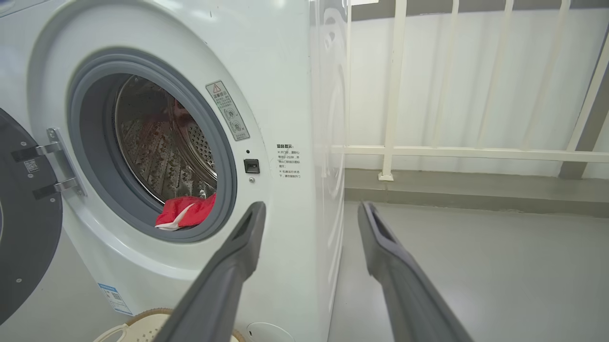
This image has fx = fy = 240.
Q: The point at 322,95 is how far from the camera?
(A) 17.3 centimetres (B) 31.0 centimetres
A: (B)
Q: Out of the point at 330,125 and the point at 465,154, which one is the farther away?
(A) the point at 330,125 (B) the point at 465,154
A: (B)
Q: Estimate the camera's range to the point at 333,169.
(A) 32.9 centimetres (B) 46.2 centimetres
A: (B)
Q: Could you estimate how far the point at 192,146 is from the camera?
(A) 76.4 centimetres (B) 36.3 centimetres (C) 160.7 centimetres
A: (A)
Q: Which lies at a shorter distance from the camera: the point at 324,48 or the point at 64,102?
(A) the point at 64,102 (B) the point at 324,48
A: (B)
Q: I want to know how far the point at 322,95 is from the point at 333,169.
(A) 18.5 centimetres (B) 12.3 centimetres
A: (A)
